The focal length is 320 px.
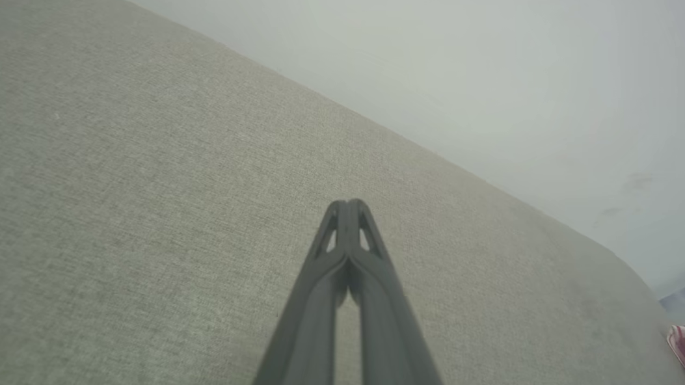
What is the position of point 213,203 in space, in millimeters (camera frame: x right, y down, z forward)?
(-89, 7, 223)

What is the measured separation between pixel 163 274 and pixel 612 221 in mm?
965

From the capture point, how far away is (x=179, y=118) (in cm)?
26.8

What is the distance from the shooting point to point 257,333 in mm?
179

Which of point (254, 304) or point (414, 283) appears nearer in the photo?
point (254, 304)

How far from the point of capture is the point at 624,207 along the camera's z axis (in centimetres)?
72.7

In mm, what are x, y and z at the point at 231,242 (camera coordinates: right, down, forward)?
(-71, 32, 209)

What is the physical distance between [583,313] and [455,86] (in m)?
0.424

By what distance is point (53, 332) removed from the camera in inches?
5.56

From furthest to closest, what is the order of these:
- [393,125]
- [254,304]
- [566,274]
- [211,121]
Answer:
[393,125]
[566,274]
[211,121]
[254,304]

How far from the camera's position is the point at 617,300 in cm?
41.4

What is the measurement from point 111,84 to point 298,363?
298 mm

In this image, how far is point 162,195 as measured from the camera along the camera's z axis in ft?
0.694

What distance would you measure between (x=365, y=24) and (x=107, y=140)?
1.492 ft

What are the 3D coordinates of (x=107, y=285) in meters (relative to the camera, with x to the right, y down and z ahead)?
(-0.118, 0.046, 0.163)

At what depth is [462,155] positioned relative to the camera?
0.680 meters

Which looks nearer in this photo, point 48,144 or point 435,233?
point 48,144

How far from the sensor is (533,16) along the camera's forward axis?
0.508m

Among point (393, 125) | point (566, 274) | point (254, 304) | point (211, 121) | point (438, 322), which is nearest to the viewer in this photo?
point (254, 304)

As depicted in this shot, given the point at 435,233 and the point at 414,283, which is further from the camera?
the point at 435,233

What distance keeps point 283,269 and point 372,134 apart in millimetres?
254

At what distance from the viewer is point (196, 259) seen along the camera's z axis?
19.1cm
